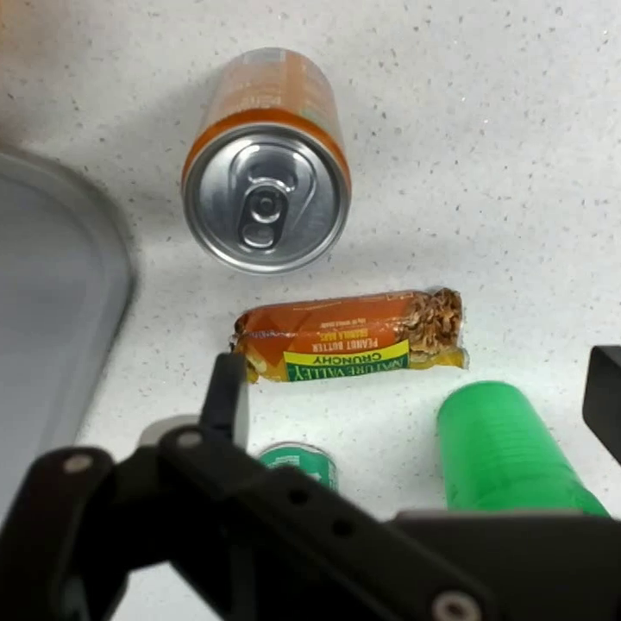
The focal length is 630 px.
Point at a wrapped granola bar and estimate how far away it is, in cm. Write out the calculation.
Location: (335, 338)
Endpoints: (232, 346), (461, 326)
Apparent size = sqrt((461 - 232)**2 + (346 - 326)**2) = 230 px
Actual size ~ 12.2 cm
Distance from the camera = focal length * actual size / apparent size = 630 * 12.2 / 230 = 33.4 cm
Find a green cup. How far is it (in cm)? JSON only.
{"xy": [505, 448], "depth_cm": 32.7}
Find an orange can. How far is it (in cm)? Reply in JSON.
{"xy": [265, 189], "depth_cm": 20.1}
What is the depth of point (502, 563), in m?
0.085
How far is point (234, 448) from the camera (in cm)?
10.9
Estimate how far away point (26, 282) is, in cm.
33.5
